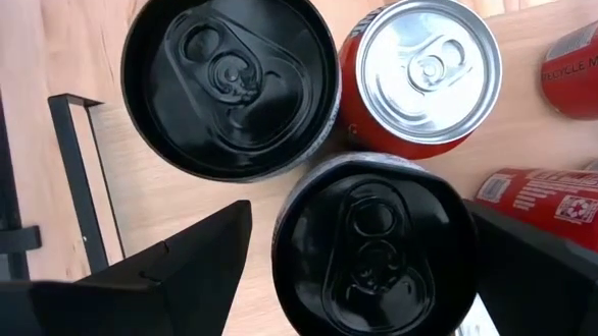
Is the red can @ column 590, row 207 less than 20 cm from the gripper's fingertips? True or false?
true
